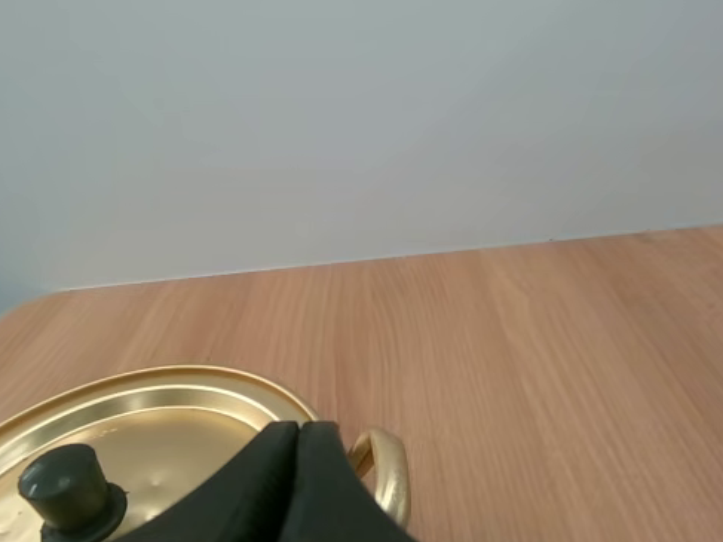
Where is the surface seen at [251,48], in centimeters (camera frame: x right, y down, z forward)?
(-7.9, -16.0, 42.2)

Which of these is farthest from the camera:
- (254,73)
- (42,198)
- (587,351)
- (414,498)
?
(42,198)

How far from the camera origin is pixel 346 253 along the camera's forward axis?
0.502m

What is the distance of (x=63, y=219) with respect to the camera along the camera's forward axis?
493 millimetres

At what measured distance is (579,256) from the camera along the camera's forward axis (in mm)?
462

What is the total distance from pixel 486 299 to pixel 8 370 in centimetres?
35.3

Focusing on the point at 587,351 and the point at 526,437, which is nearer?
the point at 526,437

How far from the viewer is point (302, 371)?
37.2cm

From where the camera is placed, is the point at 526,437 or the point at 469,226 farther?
the point at 469,226

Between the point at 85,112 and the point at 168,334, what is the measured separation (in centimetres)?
18.3

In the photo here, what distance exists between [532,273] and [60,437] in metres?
0.337

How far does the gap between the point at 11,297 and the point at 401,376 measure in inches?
15.54

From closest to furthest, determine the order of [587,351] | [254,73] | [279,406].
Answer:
[279,406] < [587,351] < [254,73]

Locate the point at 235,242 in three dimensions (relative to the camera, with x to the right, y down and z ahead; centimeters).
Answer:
(-10.8, -2.4, 50.0)

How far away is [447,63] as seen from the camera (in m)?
0.425

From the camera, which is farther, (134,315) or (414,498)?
(134,315)

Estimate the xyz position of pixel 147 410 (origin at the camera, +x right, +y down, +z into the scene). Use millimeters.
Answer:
(-94, 61, 250)

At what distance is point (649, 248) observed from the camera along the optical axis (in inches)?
18.02

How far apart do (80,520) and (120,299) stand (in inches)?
13.37

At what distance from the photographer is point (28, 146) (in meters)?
0.461

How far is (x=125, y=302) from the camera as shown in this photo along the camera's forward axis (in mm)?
488

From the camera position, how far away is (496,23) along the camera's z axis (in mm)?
410

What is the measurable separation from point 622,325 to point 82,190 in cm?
42.7
